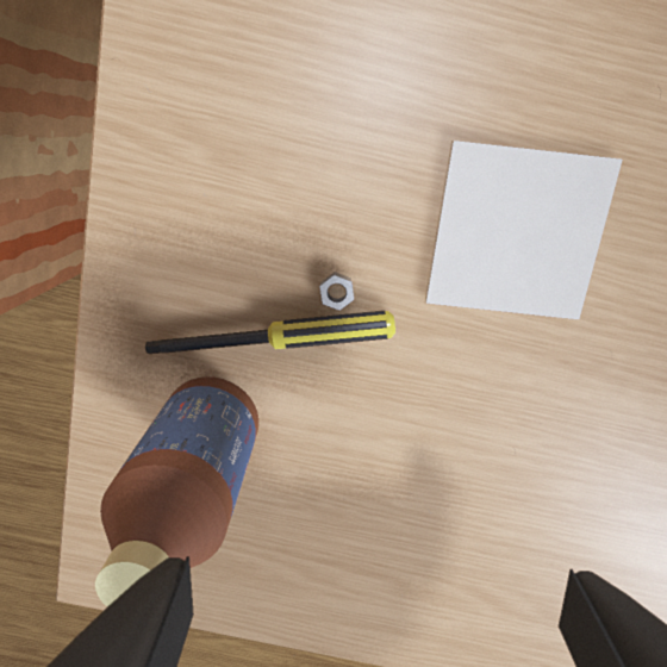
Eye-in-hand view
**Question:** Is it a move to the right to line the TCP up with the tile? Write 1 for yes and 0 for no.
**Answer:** 1

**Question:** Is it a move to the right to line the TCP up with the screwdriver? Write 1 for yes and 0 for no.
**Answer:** 0

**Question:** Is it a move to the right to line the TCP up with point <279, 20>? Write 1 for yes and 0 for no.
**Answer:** 0

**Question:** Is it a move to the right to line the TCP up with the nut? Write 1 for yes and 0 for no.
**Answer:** 0

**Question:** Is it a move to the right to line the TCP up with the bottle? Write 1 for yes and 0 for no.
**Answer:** 0

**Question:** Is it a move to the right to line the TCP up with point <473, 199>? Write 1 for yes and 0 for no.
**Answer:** 1

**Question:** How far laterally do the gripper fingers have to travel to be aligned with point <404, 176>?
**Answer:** My estimate is 2.8 cm to the right.

